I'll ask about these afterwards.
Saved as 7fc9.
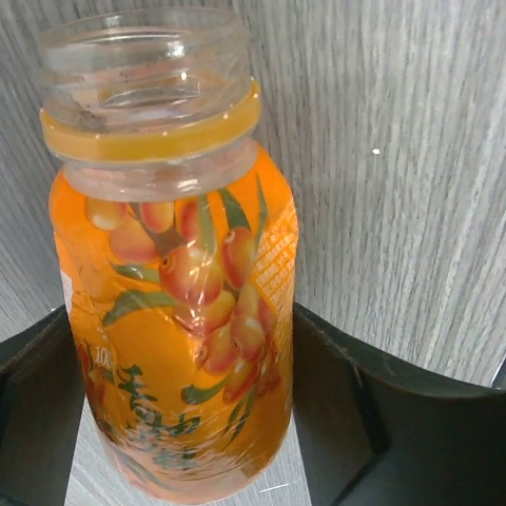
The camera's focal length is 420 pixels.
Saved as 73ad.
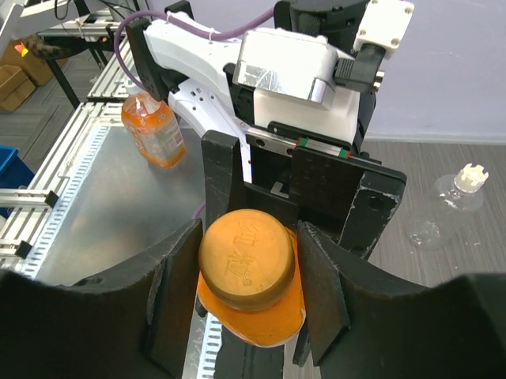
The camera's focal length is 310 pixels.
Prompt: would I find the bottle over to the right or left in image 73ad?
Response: right

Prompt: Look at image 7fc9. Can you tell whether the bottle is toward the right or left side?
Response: left

